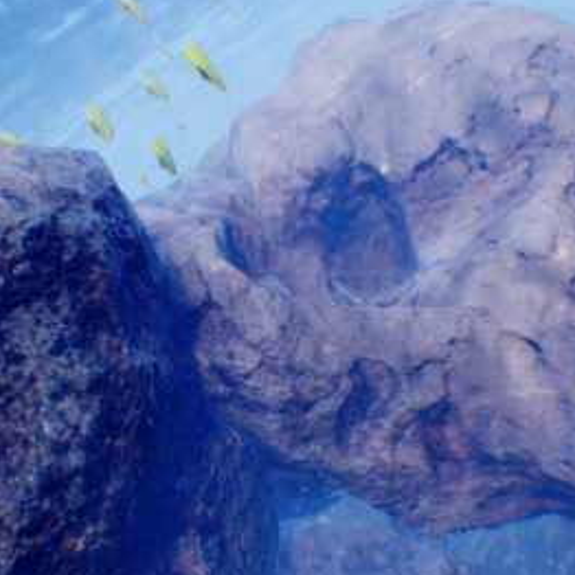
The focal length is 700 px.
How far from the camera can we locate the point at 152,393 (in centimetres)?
519

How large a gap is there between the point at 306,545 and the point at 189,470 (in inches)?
130

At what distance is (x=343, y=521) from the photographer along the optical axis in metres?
9.15

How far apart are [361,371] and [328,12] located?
61134 mm

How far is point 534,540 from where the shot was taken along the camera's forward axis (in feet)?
25.7

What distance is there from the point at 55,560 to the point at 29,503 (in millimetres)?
430

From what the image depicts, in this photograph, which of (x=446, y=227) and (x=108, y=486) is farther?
(x=446, y=227)

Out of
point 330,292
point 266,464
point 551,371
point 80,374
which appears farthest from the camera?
point 330,292

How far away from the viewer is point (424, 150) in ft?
27.1

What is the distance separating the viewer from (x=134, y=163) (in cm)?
7154

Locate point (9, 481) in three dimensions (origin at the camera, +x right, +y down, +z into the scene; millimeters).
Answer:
(-1597, 1117, 3891)

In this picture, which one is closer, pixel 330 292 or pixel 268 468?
pixel 268 468

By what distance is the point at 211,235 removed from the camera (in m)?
6.87

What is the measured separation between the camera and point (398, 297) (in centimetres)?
752

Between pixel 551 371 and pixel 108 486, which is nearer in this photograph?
pixel 108 486

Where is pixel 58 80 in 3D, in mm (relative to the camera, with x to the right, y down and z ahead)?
(-8834, -7870, 26511)

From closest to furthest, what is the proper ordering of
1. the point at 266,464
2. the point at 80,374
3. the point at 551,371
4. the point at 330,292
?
the point at 80,374
the point at 551,371
the point at 266,464
the point at 330,292

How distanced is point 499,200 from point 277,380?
2941 millimetres

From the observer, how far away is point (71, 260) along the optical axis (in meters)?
4.42

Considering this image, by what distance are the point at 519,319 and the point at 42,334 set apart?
4.32 meters

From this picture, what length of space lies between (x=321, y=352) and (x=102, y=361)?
2.58 metres

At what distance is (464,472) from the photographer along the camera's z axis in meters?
6.74

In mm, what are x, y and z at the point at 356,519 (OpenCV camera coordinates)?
(867, 3023, 9116)
